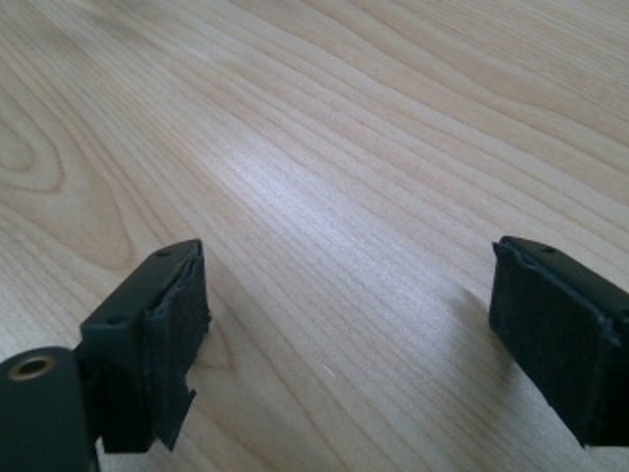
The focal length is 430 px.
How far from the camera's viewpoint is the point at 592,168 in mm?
130

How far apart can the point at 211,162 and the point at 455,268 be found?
0.077 meters

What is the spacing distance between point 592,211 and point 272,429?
0.106 metres

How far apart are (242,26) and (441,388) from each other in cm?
14.5

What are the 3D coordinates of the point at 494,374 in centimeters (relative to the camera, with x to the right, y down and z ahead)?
(4.2, 3.3, 10.0)

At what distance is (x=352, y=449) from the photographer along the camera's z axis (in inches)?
3.62

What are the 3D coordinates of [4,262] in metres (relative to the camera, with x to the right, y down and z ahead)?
(-0.083, 0.007, 0.113)

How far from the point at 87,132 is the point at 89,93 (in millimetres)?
18

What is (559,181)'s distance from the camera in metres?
0.128

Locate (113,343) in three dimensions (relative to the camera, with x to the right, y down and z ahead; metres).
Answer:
(-0.028, 0.015, 0.060)

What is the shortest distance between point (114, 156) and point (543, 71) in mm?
149

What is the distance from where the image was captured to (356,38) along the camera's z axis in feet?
0.526

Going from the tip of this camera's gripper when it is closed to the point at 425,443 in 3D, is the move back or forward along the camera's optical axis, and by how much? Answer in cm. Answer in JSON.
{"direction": "back", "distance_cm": 2.0}

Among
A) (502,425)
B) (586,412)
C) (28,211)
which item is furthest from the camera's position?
(28,211)

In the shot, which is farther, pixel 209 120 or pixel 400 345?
pixel 209 120

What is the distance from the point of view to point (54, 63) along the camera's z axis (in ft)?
0.501

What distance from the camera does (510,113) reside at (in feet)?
0.464

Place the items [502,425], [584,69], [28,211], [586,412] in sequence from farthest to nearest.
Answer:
1. [584,69]
2. [28,211]
3. [502,425]
4. [586,412]

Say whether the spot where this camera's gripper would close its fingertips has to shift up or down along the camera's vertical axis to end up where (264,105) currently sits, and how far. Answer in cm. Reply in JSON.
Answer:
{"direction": "up", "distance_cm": 5.0}

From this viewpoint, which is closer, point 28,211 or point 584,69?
point 28,211

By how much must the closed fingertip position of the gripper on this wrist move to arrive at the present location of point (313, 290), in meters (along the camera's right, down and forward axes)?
(-0.009, 0.007, -0.002)

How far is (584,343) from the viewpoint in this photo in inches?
2.54

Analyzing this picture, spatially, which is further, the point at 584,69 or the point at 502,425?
the point at 584,69

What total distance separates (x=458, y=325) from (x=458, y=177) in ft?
0.151

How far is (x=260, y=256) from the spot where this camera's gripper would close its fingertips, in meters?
0.023

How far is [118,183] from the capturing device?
126mm

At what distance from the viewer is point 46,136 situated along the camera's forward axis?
13.5 centimetres
